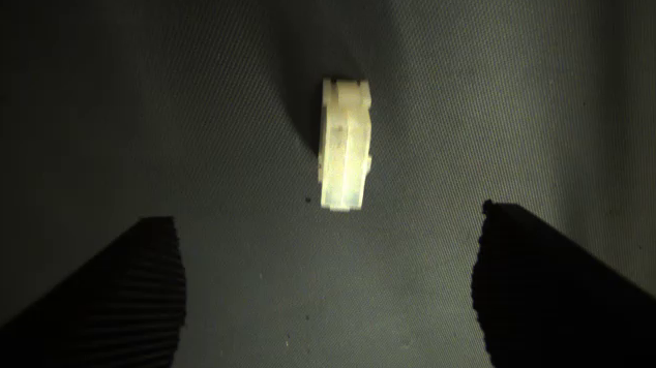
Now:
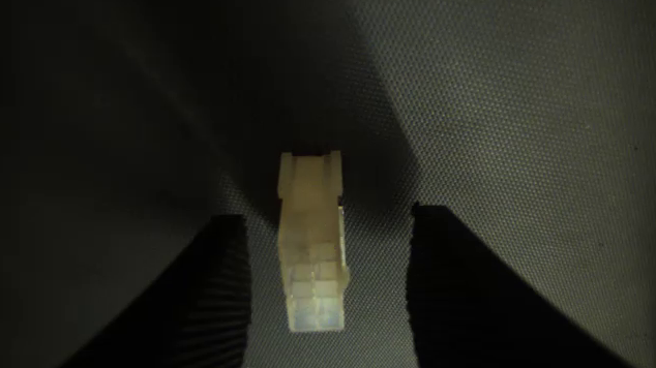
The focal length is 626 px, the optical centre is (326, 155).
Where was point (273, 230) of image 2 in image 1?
[289, 122]
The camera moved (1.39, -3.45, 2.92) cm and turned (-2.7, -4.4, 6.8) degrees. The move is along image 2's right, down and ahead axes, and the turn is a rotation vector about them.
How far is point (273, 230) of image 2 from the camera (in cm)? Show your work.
Same point in image 1: (289, 122)
Lens distortion: small
Without the rotation = (289, 122) rotated by (2.7, 4.4, -6.8) degrees = (332, 94)
Shift in y = 94 − 230 = -136 px
Pixels from centre = 94 − 155 = -61 px
Depth = (focal length × move down − pixels from centre × move ahead) / shift = (626 × (-3.45) − (-61) × 2.92) / (-136) = (-2159.7 − (-178.12)) / (-136) = -1981.58 / (-136) = 14.6 cm
